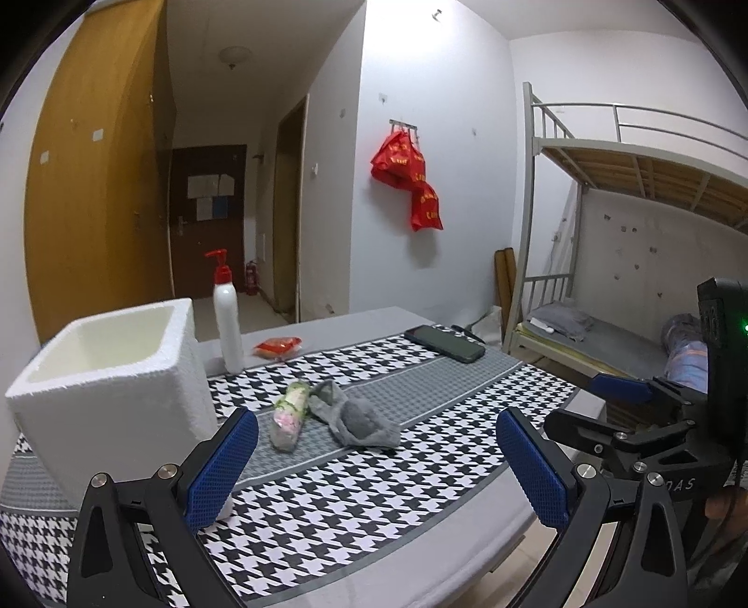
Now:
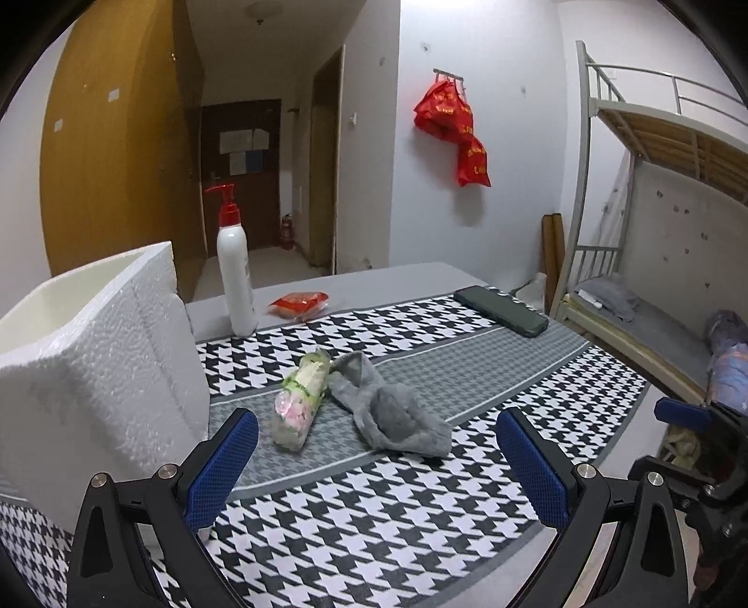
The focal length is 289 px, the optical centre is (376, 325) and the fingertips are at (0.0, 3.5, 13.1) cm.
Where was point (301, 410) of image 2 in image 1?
[292, 420]
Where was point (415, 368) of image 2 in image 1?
[372, 391]
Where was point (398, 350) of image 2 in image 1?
[359, 379]
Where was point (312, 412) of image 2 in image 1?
[299, 422]
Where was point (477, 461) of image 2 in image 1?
[422, 451]
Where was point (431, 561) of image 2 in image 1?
[393, 516]
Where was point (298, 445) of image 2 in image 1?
[291, 446]
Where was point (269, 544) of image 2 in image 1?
[277, 513]
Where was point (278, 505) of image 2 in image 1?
[280, 487]
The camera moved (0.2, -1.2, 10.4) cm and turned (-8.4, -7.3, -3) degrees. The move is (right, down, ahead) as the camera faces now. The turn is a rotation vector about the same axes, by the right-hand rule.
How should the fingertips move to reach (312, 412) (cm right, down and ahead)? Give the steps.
In image 1: (299, 422)
Lens distortion: too large to triangulate
Depth ≈ 23.2 cm
Right of the camera ≈ -5.4 cm
Down from the camera ≈ 7.3 cm
From the fingertips = (right, down, depth) − fingertips = (-5.4, 7.3, 23.2) − (0.0, 3.5, 13.1) = (-5.4, 3.8, 10.1) cm
Between the fingers? no
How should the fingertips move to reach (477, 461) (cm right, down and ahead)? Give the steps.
In image 1: (422, 451)
Lens distortion: too large to triangulate
Depth ≈ 21.1 cm
Right of the camera ≈ 8.5 cm
Down from the camera ≈ 11.4 cm
From the fingertips = (right, down, depth) − fingertips = (8.5, 11.4, 21.1) − (0.0, 3.5, 13.1) = (8.5, 7.9, 8.0) cm
Between the fingers? no
